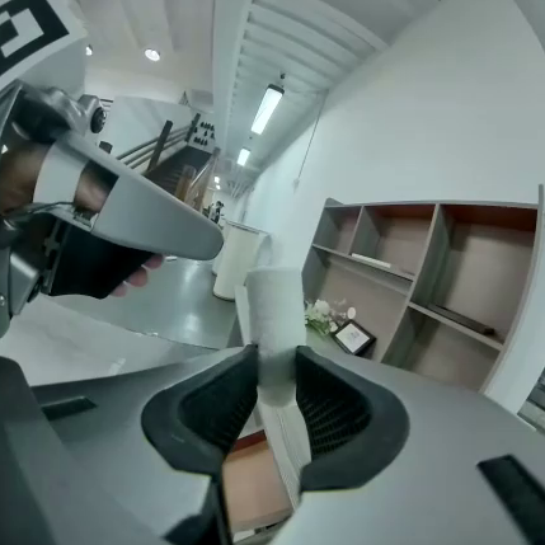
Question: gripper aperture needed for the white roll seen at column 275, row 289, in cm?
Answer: Edge to edge, the white roll seen at column 275, row 289 spans 3.3 centimetres.

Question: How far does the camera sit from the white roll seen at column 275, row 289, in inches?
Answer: The white roll seen at column 275, row 289 lies at roughly 4.4 inches from the camera.

